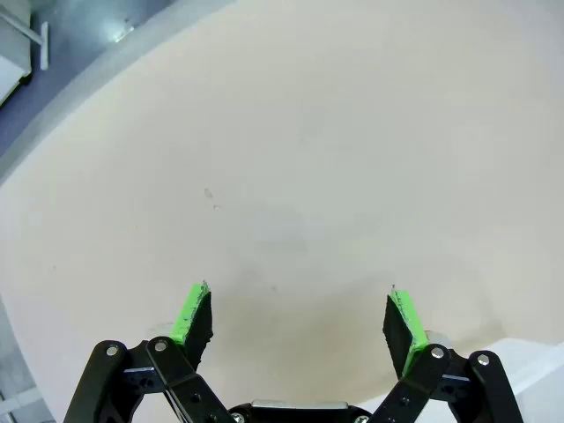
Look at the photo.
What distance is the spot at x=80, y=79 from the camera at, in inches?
48.1 in
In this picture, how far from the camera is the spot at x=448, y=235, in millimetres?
224 mm
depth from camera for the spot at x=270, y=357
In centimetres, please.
23.5 cm
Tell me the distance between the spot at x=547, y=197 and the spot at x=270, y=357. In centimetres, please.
27.5 cm
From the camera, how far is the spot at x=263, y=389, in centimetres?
23.3 cm
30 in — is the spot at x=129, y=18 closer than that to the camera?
No
